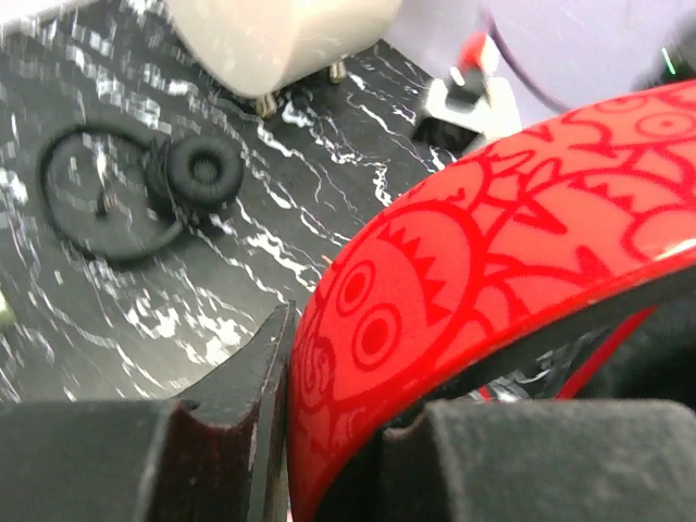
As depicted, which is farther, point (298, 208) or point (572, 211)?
point (298, 208)

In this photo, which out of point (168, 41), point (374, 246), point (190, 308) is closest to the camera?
point (374, 246)

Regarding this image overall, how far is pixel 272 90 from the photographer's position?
1.639 ft

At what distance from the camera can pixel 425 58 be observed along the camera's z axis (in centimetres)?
71.7

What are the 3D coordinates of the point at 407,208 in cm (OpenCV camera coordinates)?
(1.0, -0.9, 8.0)

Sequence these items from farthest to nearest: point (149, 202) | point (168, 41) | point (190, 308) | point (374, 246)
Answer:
point (168, 41) > point (149, 202) > point (190, 308) > point (374, 246)

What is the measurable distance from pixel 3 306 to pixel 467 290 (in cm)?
40.0

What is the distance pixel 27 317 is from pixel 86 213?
110 millimetres

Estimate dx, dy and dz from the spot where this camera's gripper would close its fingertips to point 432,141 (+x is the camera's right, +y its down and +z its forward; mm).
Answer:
(66, -98, 168)

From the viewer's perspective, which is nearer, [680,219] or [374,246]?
[680,219]

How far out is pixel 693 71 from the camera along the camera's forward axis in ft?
0.71

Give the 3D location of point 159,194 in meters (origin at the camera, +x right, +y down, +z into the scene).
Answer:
(-0.177, -0.063, 0.430)

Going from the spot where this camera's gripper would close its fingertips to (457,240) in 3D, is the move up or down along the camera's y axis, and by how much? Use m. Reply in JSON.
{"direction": "up", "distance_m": 0.022}

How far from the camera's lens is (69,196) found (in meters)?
0.43

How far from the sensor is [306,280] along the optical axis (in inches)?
18.57

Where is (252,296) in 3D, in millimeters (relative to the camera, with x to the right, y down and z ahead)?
(-91, 34, 445)

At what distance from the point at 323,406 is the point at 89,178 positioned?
464 mm

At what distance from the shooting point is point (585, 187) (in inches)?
2.40

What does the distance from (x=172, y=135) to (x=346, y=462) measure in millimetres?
507

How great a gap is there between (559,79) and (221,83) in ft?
1.45

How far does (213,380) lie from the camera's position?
0.09 metres

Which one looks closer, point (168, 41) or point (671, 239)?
point (671, 239)

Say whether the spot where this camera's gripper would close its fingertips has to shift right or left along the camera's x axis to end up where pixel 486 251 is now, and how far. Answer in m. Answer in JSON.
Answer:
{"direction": "right", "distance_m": 0.029}

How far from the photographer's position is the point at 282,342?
115mm

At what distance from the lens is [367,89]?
64.6cm

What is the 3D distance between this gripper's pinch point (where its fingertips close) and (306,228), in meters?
0.36
